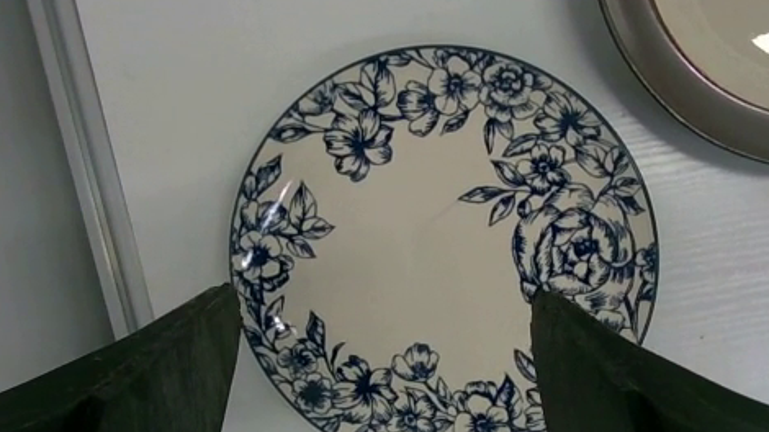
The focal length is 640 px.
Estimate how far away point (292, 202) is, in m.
0.34
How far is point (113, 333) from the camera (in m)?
0.39
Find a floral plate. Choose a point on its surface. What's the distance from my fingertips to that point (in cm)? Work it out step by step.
Where the fingertips would meet: at (384, 305), depth ≈ 14.9 cm
Floral plate: at (437, 184), depth ≈ 34.0 cm
Ahead = object depth − fingertip depth = 34.0 − 14.9 = 19.1 cm
Right of the fingertips ≈ 1.9 cm
Down from the fingertips ≈ -4.0 cm
Straight-line distance = √(ahead² + right² + down²) = √(19.1² + 1.9² + (-4.0)²) = 19.6 cm
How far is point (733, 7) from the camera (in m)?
0.31
